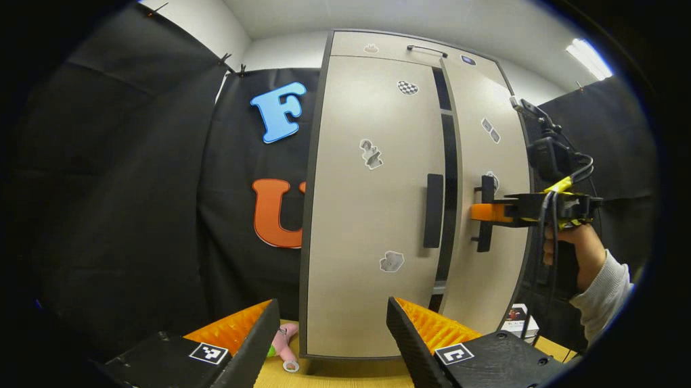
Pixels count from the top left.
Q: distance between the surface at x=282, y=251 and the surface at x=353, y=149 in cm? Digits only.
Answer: 55.2
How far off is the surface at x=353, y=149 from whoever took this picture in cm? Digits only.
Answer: 37.6
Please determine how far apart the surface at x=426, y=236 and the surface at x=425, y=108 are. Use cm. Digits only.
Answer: 28.7
